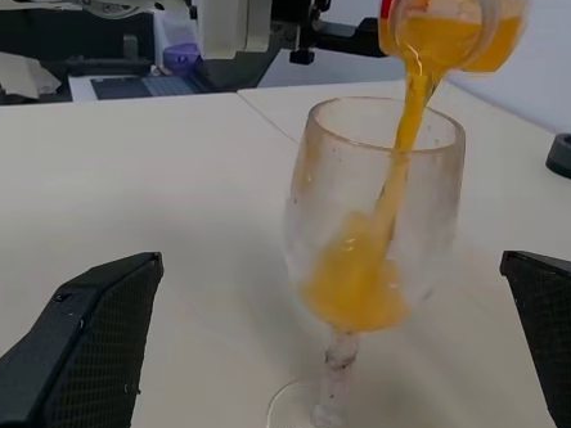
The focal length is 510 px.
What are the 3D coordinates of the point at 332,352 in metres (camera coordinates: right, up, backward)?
(0.021, -0.064, -0.232)

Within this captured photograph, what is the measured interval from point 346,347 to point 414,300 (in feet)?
0.13

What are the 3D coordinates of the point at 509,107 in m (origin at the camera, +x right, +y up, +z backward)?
(0.353, 0.169, -0.798)

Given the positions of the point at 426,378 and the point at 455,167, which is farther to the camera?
the point at 426,378

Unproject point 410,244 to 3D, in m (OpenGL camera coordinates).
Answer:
(0.046, -0.012, -0.189)

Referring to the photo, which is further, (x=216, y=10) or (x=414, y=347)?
(x=414, y=347)

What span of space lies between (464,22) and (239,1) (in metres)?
0.09

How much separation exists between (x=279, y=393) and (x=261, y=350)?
0.03 metres

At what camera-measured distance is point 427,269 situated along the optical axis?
7.92 inches

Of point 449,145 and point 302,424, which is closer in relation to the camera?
point 449,145

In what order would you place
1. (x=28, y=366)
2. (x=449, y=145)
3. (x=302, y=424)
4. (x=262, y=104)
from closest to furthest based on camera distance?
(x=28, y=366), (x=449, y=145), (x=302, y=424), (x=262, y=104)

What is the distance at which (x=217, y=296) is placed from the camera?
14.02 inches

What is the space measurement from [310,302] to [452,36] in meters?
0.12

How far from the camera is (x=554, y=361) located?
85 millimetres

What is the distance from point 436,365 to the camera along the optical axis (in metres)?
0.32

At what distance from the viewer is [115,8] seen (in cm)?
27.2

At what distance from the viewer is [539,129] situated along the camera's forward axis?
0.74 metres

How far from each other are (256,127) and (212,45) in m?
0.42

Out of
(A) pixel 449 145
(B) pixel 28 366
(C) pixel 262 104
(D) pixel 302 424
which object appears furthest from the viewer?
(C) pixel 262 104

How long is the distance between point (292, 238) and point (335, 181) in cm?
3.7

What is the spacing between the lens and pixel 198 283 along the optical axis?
367 mm

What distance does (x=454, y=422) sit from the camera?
0.937ft

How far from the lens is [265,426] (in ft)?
0.89
